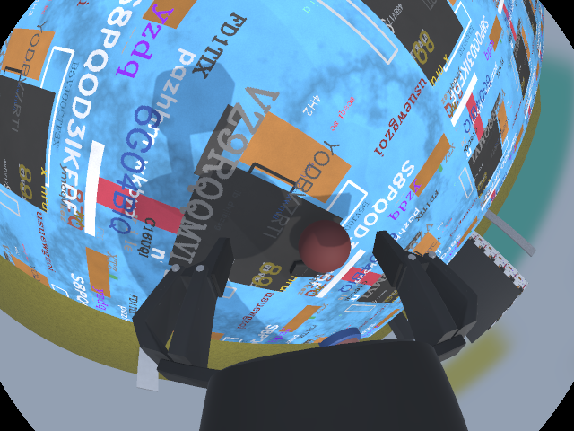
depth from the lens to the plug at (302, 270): 20 cm
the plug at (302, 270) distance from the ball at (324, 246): 6 cm
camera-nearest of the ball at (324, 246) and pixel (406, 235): the ball at (324, 246)
